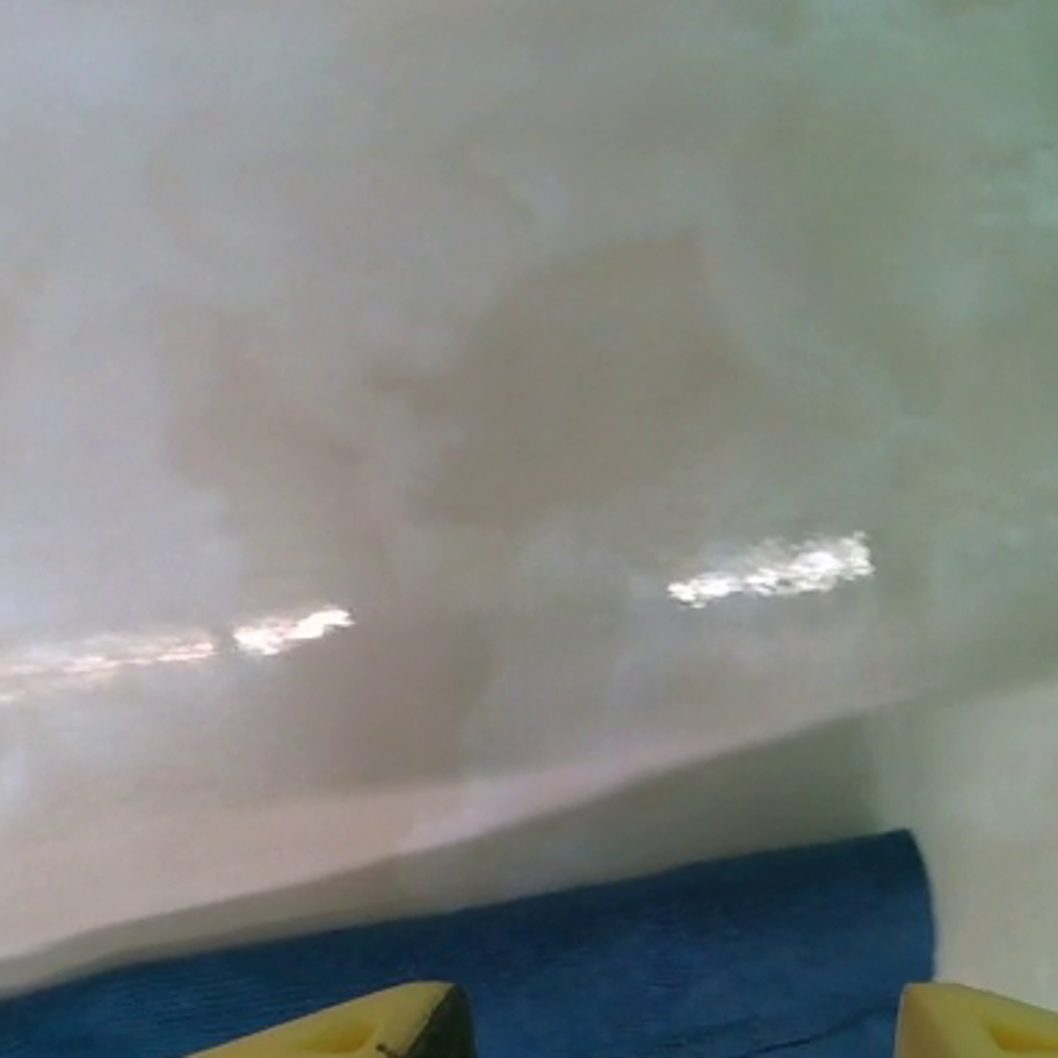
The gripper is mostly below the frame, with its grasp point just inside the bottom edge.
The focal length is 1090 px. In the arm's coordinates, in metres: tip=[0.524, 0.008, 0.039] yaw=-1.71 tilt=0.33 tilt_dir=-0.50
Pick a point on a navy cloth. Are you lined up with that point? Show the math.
Navy cloth: at (686, 1028)
Spot straight below the gripper: (656, 926)
Gap right in the picture ~ 0.003 m
Gap up in the picture ~ -0.013 m
Picture right, in the arm's axes = (cos(yaw), sin(yaw)) = (cos(-1.71), sin(-1.71)) = (-0.139, -0.990)
Picture up, in the arm's axes = (-sin(yaw), cos(yaw)) = (0.990, -0.139)
Move = gap right * picture right + gap up * picture up = 0.003 * (-0.139, -0.990) + (-0.013) * (0.990, -0.139) = (-0.013, -0.001) m
New position = tip + move = (0.524, 0.008) + (-0.013, -0.001) = (0.511, 0.007) m
Length of the move = sqrt((-0.013)**2 + (-0.001)**2) = 0.013 m
Lined up (within 0.02 m)? 0.013 < 0.02, so yes
